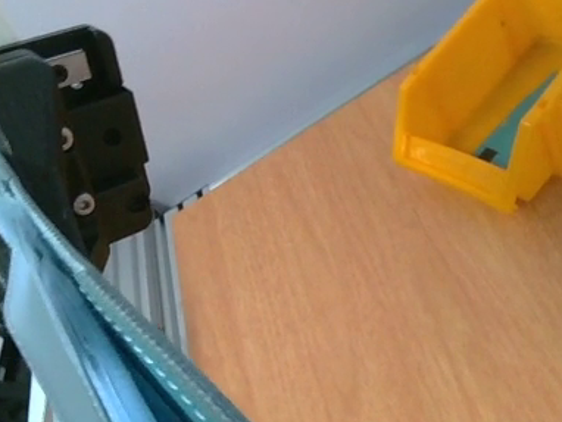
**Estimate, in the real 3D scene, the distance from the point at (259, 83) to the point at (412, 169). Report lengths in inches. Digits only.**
10

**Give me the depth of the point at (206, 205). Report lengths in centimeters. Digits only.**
66

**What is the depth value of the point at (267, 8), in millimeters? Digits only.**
618

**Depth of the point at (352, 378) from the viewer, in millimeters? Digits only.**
437

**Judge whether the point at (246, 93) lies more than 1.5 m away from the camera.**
No.

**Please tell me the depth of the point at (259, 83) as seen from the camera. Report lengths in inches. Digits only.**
27

